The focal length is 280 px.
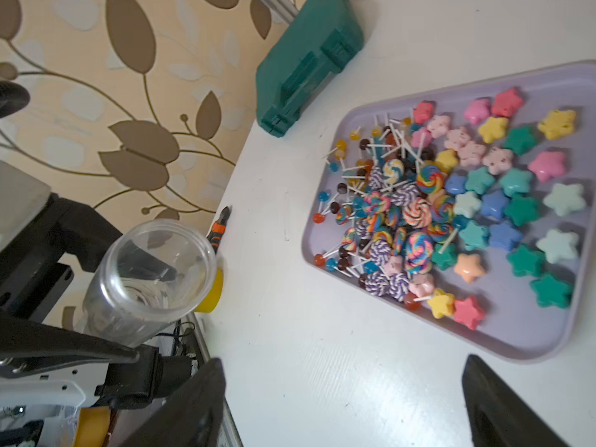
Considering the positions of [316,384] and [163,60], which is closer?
[316,384]

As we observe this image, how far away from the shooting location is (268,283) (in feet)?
1.501

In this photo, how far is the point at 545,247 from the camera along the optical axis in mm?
176

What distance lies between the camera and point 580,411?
149 mm

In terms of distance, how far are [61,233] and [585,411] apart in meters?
0.382

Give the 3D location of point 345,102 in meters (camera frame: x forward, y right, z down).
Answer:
(0.422, 0.077, -0.177)

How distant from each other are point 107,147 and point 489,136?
29.24 inches

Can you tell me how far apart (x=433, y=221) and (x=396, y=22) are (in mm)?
302

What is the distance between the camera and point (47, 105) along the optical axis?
613mm

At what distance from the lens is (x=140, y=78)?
25.97 inches

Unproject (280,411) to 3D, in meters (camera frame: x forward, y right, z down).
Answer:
(0.360, -0.019, 0.222)

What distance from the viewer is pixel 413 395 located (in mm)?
233

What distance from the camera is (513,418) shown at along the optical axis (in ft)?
0.203

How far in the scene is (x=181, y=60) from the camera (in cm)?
68.2

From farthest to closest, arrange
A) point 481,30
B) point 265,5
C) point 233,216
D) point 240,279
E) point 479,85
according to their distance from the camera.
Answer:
point 265,5
point 233,216
point 240,279
point 481,30
point 479,85

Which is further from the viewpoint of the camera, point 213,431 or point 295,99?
point 295,99

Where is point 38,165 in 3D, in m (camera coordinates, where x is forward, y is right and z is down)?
(0.632, -0.513, -0.109)

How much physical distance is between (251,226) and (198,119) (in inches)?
13.54

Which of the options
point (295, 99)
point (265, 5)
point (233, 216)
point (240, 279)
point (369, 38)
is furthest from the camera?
point (265, 5)

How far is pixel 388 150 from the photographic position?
0.318m

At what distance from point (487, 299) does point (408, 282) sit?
7.2cm

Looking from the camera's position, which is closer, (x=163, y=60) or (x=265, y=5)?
(x=163, y=60)
